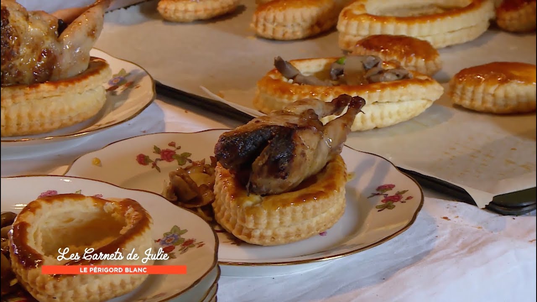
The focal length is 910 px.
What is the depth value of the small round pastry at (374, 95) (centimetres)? approximately 79.4 cm
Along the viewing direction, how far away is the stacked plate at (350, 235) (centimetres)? approximately 60.8 cm
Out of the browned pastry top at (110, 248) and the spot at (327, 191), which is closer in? the browned pastry top at (110, 248)
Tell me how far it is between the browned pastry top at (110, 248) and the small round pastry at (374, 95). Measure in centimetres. approximately 36.3 cm
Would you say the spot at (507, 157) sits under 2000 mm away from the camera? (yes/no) yes
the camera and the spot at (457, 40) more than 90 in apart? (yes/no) no
